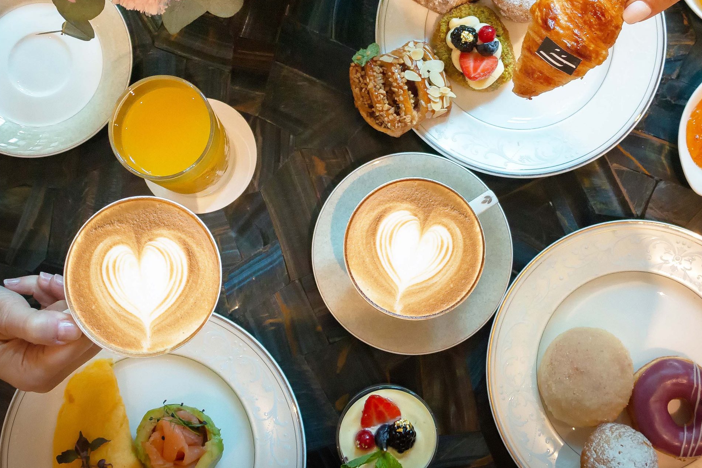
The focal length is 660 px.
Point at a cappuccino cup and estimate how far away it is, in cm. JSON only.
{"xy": [142, 276], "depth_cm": 42.6}
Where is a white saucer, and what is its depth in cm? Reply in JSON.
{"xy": [381, 321], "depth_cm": 49.9}
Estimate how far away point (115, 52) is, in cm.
49.3
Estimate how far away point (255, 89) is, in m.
0.530
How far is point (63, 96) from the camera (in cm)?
49.5
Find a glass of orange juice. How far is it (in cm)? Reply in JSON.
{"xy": [170, 135], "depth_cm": 47.6}
